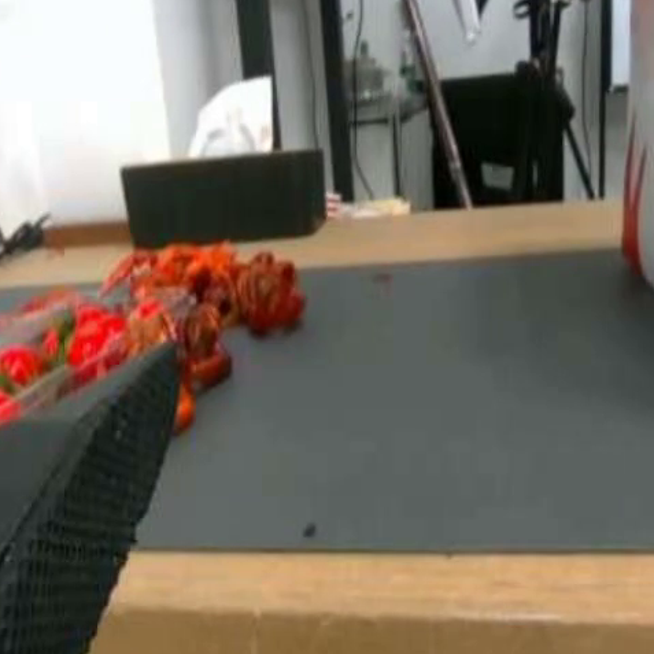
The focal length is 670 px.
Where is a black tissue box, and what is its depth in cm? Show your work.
Location: (254, 196)
Endpoints: (126, 207), (324, 190)
Apparent size = sqrt((324 - 126)^2 + (207 - 190)^2) = 199 px
Physical size: about 23.7 cm
Distance = focal length * physical size / apparent size = 670 * 23.7 / 199 = 79.8 cm
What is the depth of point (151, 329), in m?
0.378
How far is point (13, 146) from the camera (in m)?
0.929
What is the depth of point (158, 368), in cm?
11.2
